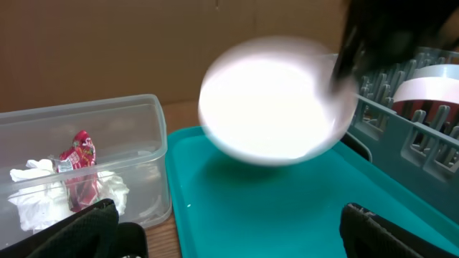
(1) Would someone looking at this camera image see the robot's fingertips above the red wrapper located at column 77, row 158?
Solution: No.
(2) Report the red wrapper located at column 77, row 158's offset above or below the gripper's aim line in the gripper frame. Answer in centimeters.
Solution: It's 11.0cm down in the gripper's frame.
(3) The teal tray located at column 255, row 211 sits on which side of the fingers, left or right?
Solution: The teal tray located at column 255, row 211? right.
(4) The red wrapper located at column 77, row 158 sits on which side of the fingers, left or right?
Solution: The red wrapper located at column 77, row 158? left.
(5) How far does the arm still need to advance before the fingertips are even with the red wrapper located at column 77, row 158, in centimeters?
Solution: 20.8cm along the approach axis.
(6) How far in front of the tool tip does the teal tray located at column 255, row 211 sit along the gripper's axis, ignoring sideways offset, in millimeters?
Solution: 155mm or so.
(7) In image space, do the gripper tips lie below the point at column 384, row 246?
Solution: No.
